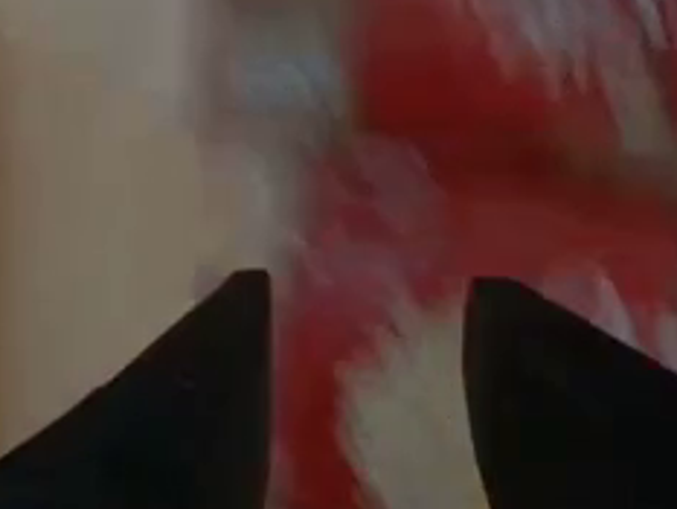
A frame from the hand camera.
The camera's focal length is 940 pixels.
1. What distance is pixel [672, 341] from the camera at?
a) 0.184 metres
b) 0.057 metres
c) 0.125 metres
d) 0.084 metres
a
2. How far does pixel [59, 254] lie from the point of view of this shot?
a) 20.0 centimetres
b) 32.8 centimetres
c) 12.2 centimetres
a
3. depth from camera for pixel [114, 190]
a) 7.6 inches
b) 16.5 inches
a
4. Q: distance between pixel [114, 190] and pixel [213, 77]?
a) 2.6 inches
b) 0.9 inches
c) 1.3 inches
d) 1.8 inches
c
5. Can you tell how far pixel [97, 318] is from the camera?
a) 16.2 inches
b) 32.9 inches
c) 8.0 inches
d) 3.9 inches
c
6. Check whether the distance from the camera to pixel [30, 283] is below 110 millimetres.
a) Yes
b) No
b
